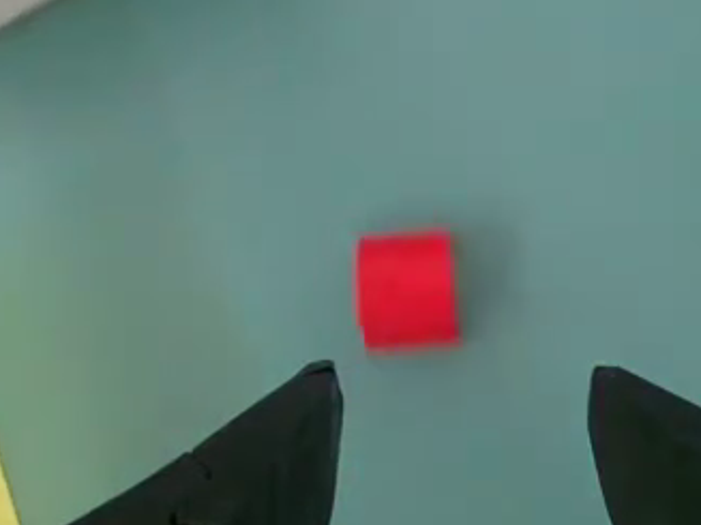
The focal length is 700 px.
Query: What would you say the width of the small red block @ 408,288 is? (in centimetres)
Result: 3.0 centimetres
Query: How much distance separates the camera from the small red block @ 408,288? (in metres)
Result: 0.204 metres
